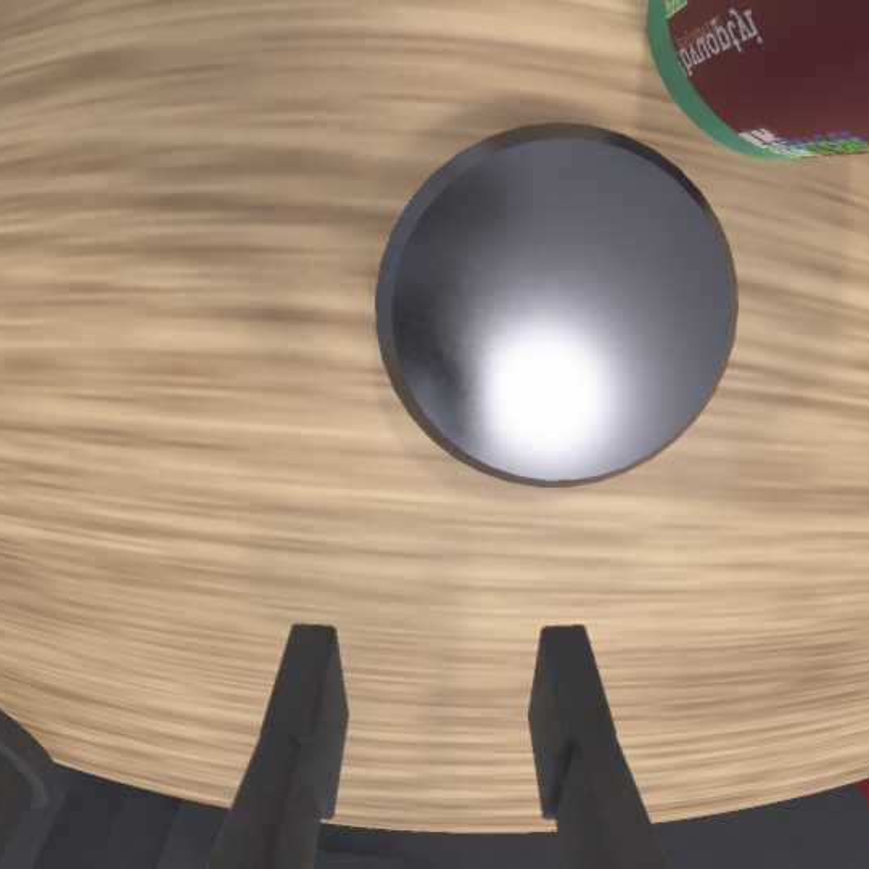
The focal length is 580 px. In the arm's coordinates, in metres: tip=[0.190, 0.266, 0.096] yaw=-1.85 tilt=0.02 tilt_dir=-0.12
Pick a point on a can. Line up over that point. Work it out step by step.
Can: at (555, 304)
Spot straight below the gripper: (440, 433)
Gap right in the picture ~ 0.025 m
Gap up in the picture ~ 0.044 m
Picture right, in the arm's axes = (cos(yaw), sin(yaw)) = (cos(-1.85), sin(-1.85)) = (-0.276, -0.961)
Picture up, in the arm's axes = (-sin(yaw), cos(yaw)) = (0.961, -0.276)
Move = gap right * picture right + gap up * picture up = 0.025 * (-0.276, -0.961) + 0.044 * (0.961, -0.276) = (0.035, -0.036) m
Target = tip + move = (0.190, 0.266) + (0.035, -0.036) = (0.225, 0.230) m
Distance to move = sqrt(0.035**2 + (-0.036)**2) = 0.050 m
Lined up before the move (within 0.02 m)? 0.050 >= 0.02, so no
